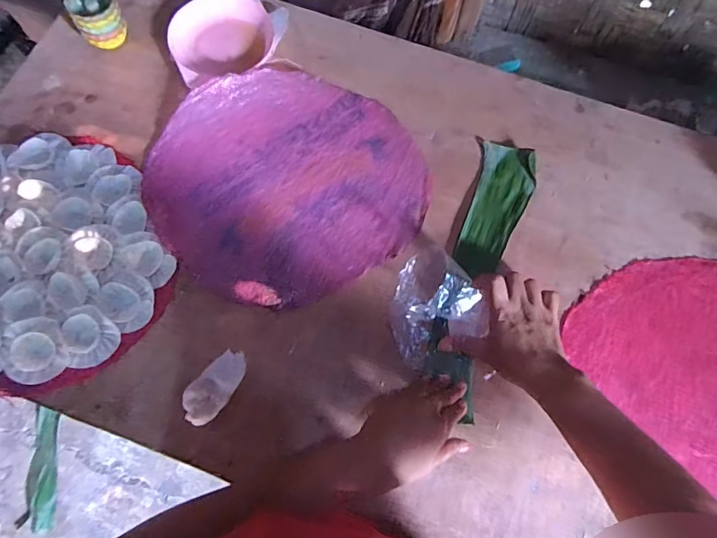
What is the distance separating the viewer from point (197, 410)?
0.48 metres

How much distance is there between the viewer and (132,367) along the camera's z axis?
516mm

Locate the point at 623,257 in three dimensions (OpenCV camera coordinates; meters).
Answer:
(0.336, -0.014, 0.586)

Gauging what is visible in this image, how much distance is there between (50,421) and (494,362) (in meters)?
1.42

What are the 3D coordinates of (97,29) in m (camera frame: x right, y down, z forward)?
(-0.351, -0.322, 0.597)

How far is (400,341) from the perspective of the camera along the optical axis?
1.766ft

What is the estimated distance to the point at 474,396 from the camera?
524 mm

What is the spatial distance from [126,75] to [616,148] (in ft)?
2.28

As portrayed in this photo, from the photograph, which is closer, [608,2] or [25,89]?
[25,89]

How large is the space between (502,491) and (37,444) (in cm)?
142.5

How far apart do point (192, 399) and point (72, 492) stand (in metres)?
1.16

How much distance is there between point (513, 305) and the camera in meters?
0.51

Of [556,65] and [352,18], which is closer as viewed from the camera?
[352,18]

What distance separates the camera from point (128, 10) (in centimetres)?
65.4

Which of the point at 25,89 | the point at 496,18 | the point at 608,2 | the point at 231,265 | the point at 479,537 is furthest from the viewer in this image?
the point at 496,18

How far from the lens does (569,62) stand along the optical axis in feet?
2.61

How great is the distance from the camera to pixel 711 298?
0.57 m

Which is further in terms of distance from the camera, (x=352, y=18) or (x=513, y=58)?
(x=513, y=58)

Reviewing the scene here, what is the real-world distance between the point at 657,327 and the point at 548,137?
0.29m

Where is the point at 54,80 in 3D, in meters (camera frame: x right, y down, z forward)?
(-0.432, -0.268, 0.628)

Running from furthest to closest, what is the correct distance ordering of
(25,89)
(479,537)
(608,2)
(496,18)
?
(496,18) > (608,2) > (25,89) > (479,537)

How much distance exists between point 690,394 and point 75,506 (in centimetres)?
151.4

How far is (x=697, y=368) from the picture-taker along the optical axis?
21.53 inches
